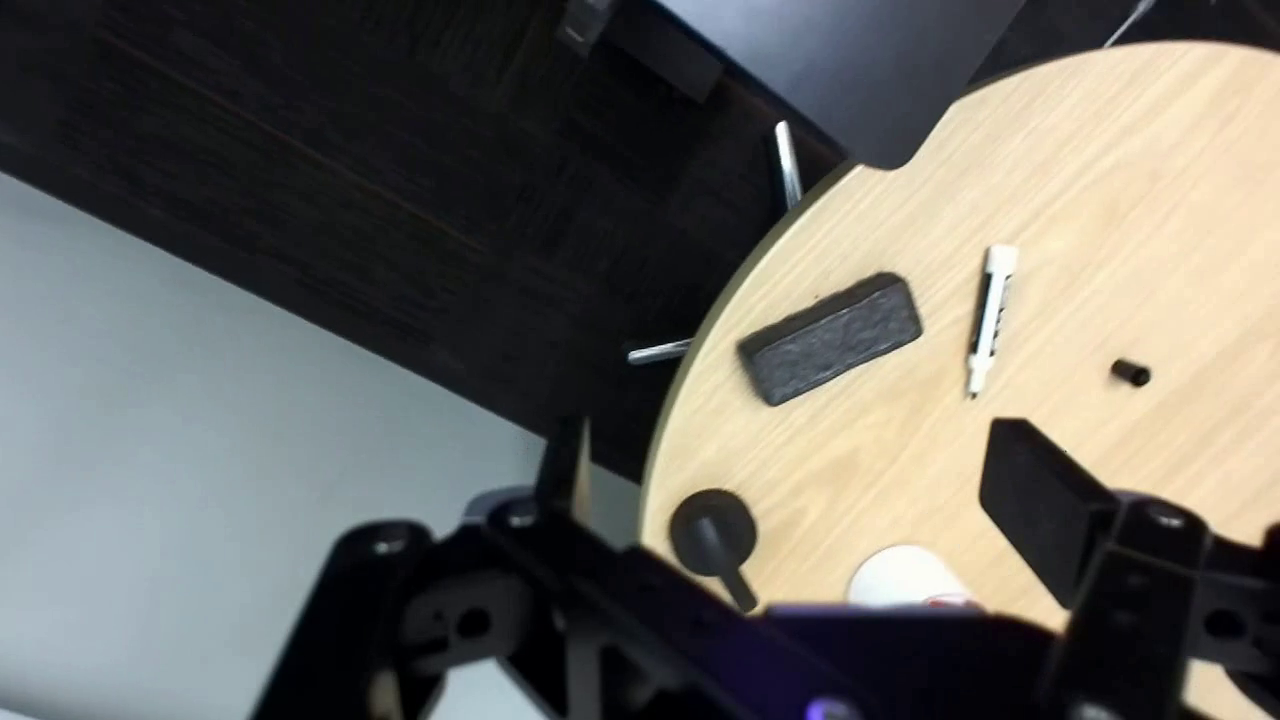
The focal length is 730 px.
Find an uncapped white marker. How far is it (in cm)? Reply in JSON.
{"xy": [989, 311], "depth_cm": 54.2}
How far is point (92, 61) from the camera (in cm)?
108.5
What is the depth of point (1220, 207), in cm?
56.0
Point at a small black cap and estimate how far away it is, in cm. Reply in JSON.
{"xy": [1130, 372], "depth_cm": 57.7}
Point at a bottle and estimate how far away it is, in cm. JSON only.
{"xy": [899, 576], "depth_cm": 59.3}
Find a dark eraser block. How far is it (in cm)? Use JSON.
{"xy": [835, 341], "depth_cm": 52.0}
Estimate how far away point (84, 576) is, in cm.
53.0
